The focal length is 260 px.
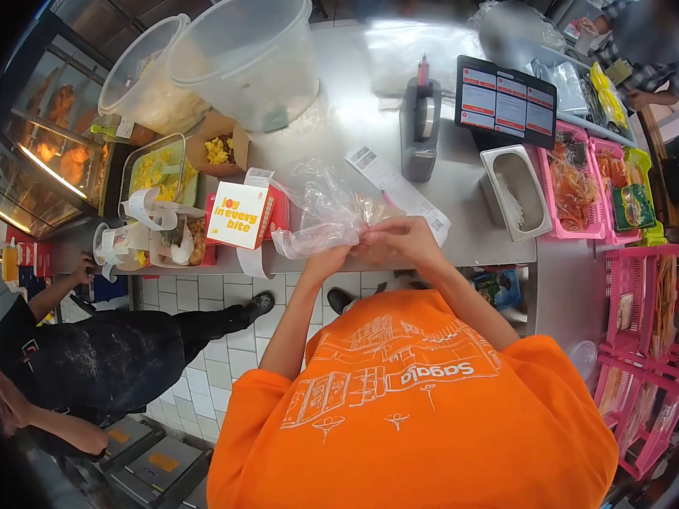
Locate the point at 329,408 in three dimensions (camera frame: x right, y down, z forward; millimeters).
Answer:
(-12, 142, 212)

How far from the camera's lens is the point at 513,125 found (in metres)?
0.40

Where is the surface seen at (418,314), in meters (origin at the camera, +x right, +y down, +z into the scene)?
(0.117, 0.089, 0.366)

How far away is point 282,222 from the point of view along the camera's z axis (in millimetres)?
492

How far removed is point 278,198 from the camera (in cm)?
47.1

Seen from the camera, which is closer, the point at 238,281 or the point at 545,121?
the point at 545,121

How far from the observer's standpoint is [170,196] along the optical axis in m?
0.55

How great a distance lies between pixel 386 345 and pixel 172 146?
68.9cm

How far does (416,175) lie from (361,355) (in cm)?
35.2

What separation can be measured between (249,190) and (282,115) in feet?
0.77

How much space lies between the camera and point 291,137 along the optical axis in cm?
54.1

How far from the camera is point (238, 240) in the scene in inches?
16.90

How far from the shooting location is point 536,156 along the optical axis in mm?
462

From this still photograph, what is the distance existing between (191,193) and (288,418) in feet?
1.76

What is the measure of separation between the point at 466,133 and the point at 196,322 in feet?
4.19

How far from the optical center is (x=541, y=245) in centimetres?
45.2

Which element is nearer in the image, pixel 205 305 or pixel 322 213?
pixel 322 213

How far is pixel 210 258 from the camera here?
1.708ft

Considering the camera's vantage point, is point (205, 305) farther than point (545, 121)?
Yes

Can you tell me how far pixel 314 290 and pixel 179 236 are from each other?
0.34 meters

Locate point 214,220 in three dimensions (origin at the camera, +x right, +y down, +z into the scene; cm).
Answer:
(-22.9, -6.1, 43.5)
